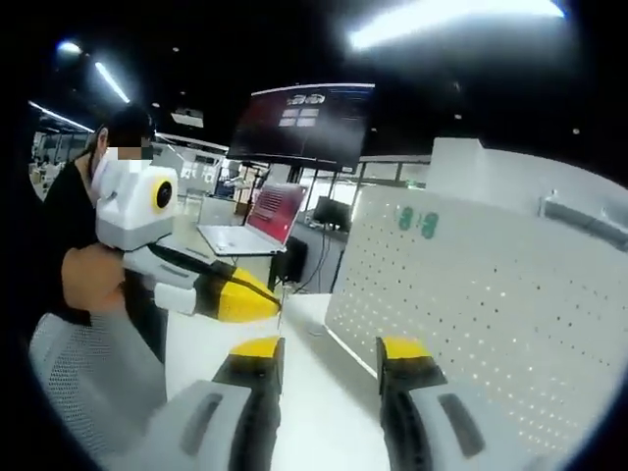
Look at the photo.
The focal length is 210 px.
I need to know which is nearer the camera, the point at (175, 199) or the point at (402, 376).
the point at (402, 376)

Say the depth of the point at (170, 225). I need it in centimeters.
15.3 centimeters

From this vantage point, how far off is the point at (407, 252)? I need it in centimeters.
34.6 centimeters

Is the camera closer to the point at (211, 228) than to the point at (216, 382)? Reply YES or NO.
NO

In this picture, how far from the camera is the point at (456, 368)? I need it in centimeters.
22.8 centimeters

